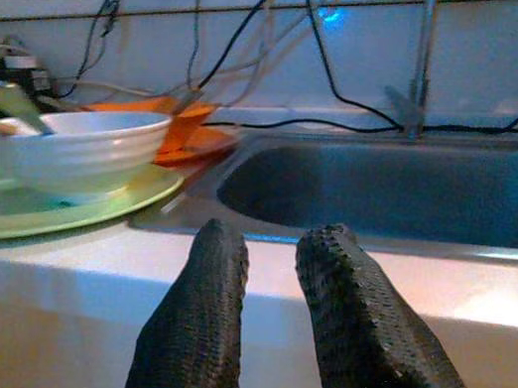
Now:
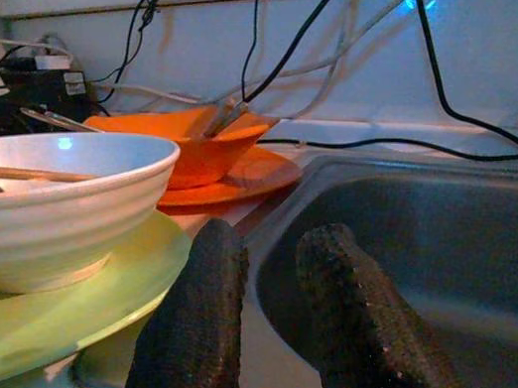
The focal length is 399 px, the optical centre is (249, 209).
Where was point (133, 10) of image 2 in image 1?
[92, 18]
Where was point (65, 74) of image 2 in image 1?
[33, 72]
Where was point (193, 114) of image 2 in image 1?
[153, 102]
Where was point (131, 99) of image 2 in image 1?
[91, 93]
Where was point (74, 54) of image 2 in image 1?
[36, 54]
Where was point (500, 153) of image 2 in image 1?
[376, 126]
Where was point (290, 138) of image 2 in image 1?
[228, 121]
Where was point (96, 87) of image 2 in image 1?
[59, 83]
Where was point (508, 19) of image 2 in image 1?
[374, 33]
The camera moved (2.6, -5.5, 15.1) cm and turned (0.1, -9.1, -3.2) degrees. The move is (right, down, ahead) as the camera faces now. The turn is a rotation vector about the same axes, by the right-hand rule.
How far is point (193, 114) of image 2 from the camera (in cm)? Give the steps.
Match in image 1: (153, 102)
Lens distortion: small
With the camera's turn undone = (153, 102) rotated by (-0.1, 9.1, 3.2) degrees = (224, 102)
Shift in x = 224 - 193 = 31 px
Pixels from centre = 224 - 249 = -25 px
Depth = (focal length × move right - pixels from centre × move ahead) / shift = (399 × 2.6 - (-25) × 15.1) / 31 = (1037.4 - (-377.5)) / 31 = 1414.9 / 31 = 45.6 cm
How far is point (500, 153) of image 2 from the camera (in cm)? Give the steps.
Match in image 1: (376, 126)
Lens distortion: small
With the camera's turn undone = (376, 126) rotated by (-0.1, 9.1, 3.2) degrees = (455, 131)
Shift in x = 455 - 500 = -45 px
Pixels from centre = 455 - 249 = 206 px
Depth = (focal length × move right - pixels from centre × move ahead) / shift = (399 × 2.6 - 206 × 15.1) / (-45) = (1037.4 - 3110.6) / (-45) = -2073.2 / (-45) = 46.1 cm
